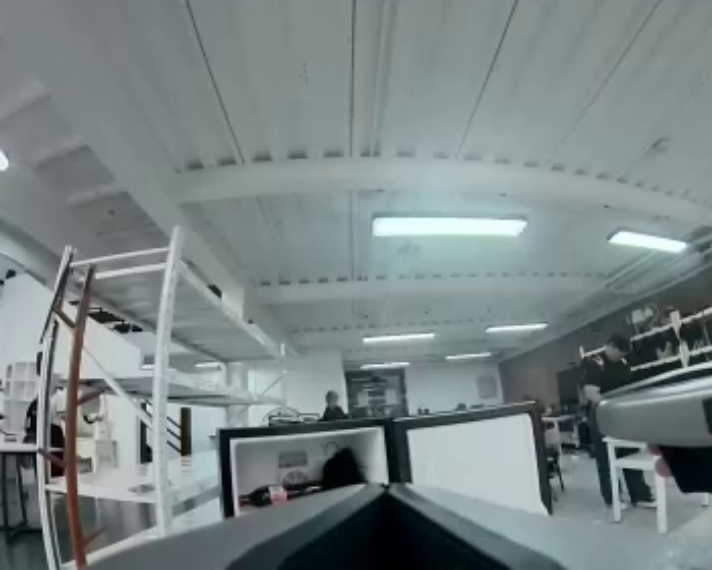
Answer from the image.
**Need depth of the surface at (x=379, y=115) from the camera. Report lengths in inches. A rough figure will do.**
68 inches.

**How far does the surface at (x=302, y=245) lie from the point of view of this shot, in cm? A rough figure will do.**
Somewhere near 298 centimeters.

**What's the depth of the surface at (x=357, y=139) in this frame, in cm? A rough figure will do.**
About 189 centimeters from the camera.

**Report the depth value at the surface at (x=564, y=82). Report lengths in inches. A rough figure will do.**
The depth is 56 inches.

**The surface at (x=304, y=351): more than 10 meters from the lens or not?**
No

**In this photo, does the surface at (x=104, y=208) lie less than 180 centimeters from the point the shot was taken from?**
No

